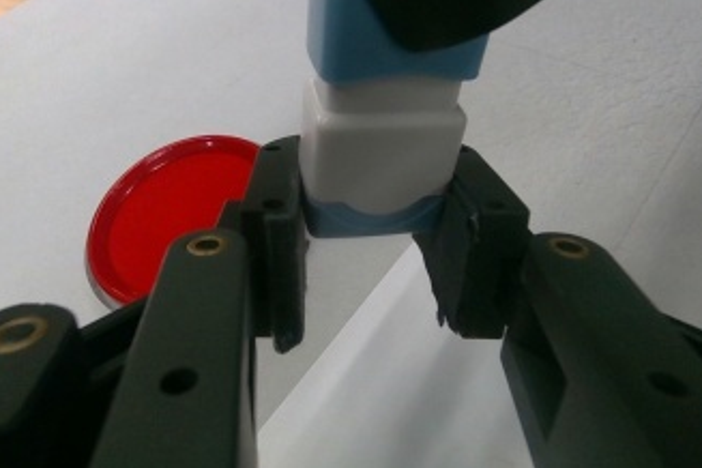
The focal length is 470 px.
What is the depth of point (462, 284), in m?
0.079
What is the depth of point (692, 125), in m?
0.168
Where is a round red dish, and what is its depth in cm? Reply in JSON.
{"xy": [162, 205], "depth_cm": 17.5}
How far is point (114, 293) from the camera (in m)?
0.154
